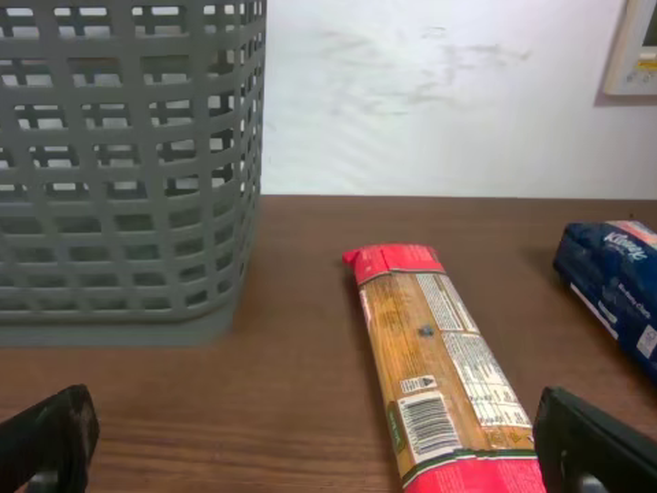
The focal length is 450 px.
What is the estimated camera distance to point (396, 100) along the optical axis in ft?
1.859

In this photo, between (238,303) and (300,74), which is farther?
(300,74)

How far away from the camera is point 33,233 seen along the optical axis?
277 millimetres

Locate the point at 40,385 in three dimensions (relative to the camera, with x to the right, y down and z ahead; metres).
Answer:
(-0.211, 0.102, 0.317)

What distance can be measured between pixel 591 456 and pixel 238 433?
0.249 meters

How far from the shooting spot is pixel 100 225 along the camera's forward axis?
0.276 m

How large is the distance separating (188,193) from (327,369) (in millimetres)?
166

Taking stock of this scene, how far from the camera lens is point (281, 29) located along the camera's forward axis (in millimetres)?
525

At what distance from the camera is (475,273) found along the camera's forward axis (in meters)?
0.457

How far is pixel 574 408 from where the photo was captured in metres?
0.083

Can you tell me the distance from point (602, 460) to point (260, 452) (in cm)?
23.9

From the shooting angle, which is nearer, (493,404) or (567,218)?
(493,404)

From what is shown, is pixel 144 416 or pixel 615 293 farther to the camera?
pixel 615 293

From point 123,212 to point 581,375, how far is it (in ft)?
1.128

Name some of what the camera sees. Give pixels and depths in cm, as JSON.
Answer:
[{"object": "orange-red pasta packet", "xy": [444, 363], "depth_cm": 29.9}, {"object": "container", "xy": [60, 163], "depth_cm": 25.5}]

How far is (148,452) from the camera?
0.274 meters

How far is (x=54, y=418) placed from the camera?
79 millimetres

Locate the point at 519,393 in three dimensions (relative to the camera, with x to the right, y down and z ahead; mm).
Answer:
(136, 105, 320)
